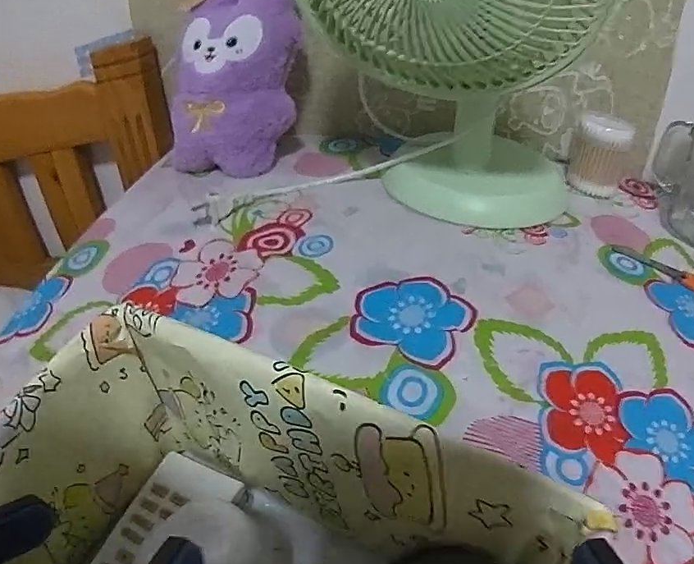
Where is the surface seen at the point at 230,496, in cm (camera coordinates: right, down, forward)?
(-5.1, 8.8, 19.5)

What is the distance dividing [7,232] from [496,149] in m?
0.736

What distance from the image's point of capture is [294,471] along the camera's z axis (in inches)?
6.88

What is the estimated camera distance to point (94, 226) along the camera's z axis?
446 millimetres

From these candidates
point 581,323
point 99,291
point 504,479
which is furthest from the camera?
point 99,291

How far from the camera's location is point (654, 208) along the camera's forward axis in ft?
1.461

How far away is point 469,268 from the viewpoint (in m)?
0.357

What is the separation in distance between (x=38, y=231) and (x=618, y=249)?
81.9 centimetres

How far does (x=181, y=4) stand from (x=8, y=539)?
0.555m

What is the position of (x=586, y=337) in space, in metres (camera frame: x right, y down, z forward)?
(0.154, 0.030, 0.300)

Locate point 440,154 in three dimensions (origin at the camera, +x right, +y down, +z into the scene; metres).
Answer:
(0.084, -0.121, 0.459)

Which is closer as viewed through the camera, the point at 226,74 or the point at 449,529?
the point at 449,529

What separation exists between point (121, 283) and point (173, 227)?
0.078 meters

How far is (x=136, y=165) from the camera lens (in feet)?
1.905

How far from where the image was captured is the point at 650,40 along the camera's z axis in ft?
1.357

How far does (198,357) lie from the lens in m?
0.169

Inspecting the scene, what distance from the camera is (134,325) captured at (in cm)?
18.4

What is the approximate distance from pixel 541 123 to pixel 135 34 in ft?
1.550

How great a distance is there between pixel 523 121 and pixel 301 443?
0.465 m

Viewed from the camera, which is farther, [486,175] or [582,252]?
[486,175]

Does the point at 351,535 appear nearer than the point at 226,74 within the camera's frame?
Yes

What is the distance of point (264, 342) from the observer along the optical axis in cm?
30.4

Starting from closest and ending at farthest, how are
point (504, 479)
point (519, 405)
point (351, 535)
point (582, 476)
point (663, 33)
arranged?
point (504, 479) < point (351, 535) < point (582, 476) < point (519, 405) < point (663, 33)
